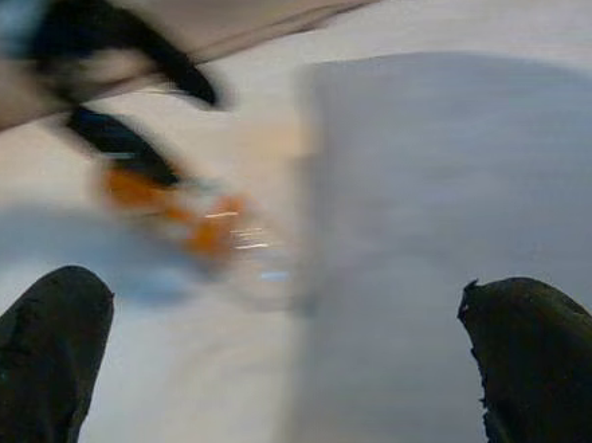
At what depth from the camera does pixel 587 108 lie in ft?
0.933

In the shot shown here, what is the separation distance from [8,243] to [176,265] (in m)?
0.129

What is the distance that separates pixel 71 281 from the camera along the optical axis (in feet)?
0.291

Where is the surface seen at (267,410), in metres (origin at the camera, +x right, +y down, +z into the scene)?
(-0.016, 0.105, 0.296)

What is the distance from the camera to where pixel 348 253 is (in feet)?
0.755

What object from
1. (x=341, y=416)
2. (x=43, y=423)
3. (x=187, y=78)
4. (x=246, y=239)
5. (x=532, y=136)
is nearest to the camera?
(x=43, y=423)

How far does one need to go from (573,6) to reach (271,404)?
2.703ft

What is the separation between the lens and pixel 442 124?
0.278 metres

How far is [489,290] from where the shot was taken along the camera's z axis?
97 mm

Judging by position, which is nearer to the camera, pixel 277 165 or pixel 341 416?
pixel 341 416

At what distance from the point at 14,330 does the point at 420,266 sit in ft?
0.536

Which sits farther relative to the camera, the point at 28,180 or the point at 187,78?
the point at 28,180

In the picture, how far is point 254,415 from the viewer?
0.293 m

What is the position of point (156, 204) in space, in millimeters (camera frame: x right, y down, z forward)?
(-91, -10, 349)

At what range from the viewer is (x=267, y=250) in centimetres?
38.6

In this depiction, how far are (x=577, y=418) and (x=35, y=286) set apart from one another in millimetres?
80

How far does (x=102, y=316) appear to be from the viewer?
9.4 centimetres

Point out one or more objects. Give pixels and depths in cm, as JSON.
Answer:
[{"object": "pillow", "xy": [465, 262], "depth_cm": 20.5}]
